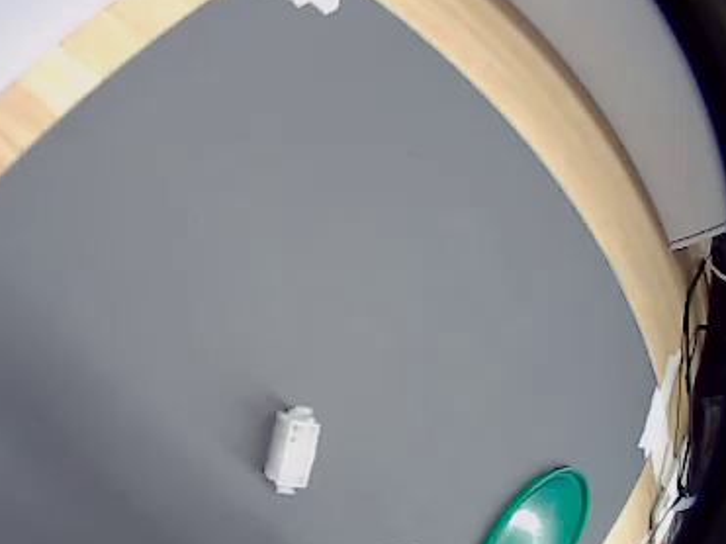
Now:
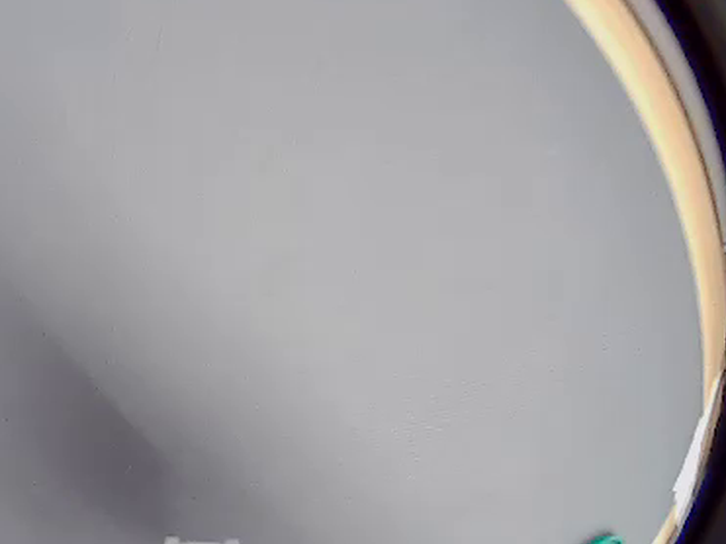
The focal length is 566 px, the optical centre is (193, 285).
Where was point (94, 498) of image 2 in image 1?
[219, 434]
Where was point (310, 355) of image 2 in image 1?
[333, 343]
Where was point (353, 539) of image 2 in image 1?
[366, 451]
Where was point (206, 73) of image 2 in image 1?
[273, 194]
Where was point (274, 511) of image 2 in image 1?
[320, 433]
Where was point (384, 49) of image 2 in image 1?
[367, 172]
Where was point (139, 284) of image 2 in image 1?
[244, 310]
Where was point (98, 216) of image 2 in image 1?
[220, 274]
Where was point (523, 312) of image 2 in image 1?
[452, 314]
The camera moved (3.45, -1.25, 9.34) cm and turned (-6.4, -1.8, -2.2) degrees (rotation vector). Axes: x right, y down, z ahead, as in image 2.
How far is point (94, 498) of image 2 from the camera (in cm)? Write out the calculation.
Match in image 1: (219, 434)
Lens distortion: too large to triangulate
Depth ≈ 10.8 cm
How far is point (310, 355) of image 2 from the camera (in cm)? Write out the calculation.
Match in image 1: (333, 343)
Lens distortion: small
Corrected for the turn = (333, 343) rotated by (6.4, 1.8, 2.2) degrees = (350, 285)
Parallax in y = 285 − 355 = -70 px
Pixels from centre = 285 − 285 = 0 px
Depth = (focal length × move down − pixels from centre × move ahead) ÷ parallax = (566 × (-1.25) − 0 × 9.34) ÷ (-70) = (-707.5 − 0) ÷ (-70) = -707.5 ÷ (-70) = 10.1 cm
